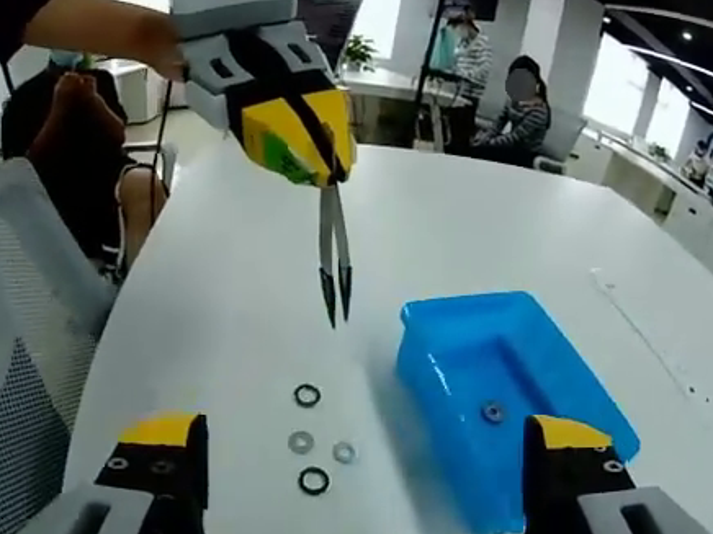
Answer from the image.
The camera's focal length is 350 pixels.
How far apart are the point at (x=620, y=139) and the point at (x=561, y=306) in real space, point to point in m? 5.32 m
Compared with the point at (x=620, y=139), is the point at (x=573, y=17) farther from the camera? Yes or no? No
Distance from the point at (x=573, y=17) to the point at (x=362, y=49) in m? 2.69 m
